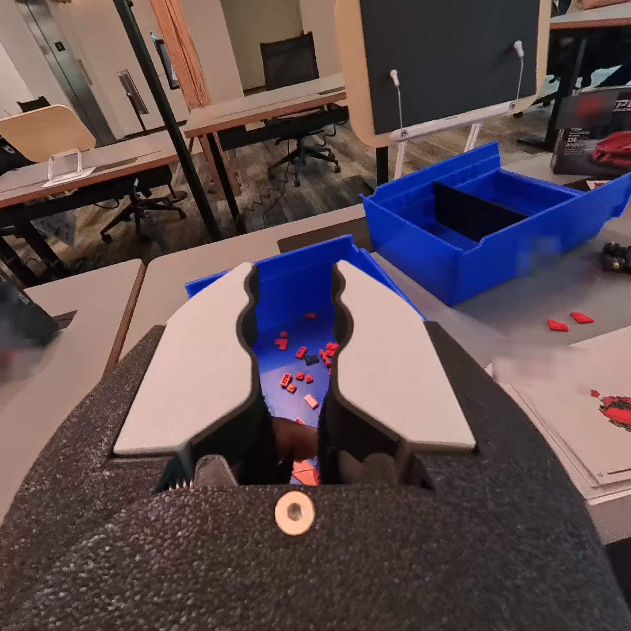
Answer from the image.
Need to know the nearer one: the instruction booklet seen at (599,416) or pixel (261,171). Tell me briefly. Going with the instruction booklet seen at (599,416).
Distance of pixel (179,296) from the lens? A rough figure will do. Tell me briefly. 55 cm from the camera.
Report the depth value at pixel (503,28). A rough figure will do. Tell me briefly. 49 cm.
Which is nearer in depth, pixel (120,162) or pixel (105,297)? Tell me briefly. Pixel (105,297) sits closer.
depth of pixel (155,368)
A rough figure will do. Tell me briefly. Somewhere near 8 cm.
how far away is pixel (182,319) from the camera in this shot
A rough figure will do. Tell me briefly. The depth is 9 cm.
